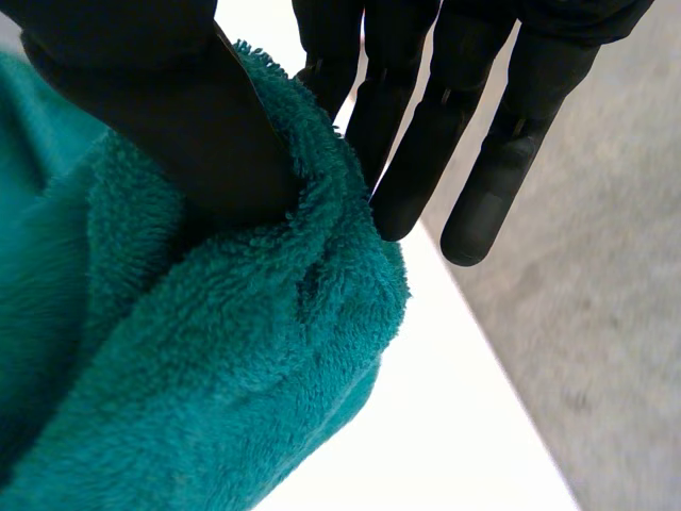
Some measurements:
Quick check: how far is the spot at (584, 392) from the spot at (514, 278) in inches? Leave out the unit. 7.3
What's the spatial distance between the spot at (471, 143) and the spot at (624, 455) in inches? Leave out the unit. 20.2
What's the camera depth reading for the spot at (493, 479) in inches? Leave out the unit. 15.3
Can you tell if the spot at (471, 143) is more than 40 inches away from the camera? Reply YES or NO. NO
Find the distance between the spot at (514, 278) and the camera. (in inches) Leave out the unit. 25.9
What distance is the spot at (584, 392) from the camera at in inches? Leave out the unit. 22.9
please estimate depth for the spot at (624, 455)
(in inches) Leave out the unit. 21.5
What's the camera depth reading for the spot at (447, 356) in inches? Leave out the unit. 18.8
